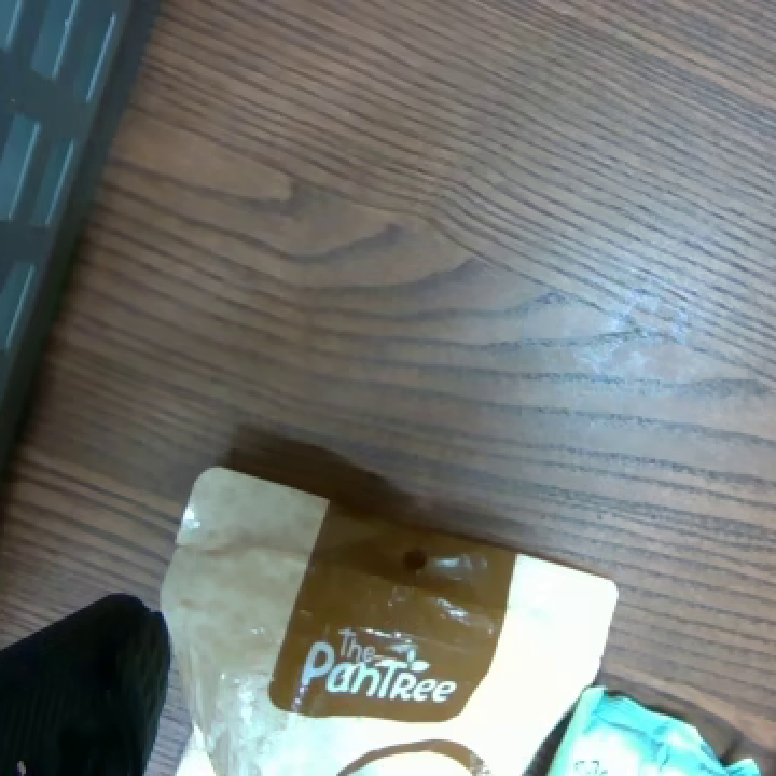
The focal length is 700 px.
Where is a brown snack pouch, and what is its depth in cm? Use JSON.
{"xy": [389, 645], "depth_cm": 22.7}
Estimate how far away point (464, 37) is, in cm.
24.1
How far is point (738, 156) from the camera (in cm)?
25.1
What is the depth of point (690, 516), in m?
0.264
